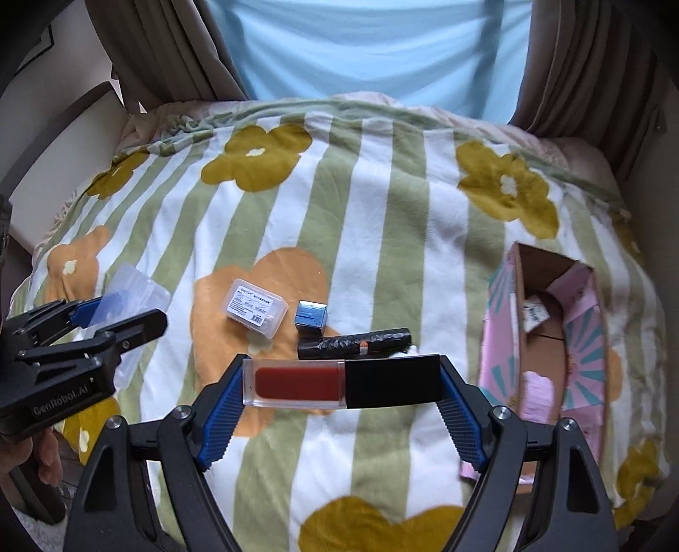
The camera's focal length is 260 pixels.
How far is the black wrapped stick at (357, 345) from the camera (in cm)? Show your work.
Physical size ≈ 14.6 cm
Edge pixels: (298, 352), (411, 340)
Size in the image = √((411 − 298)² + (352 − 340)²) = 114 px
Distance = focal length × physical size / size in the image = 260 × 14.6 / 114 = 33.3 cm
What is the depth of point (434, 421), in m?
0.292
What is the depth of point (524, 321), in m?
0.241
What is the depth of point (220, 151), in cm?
55.3
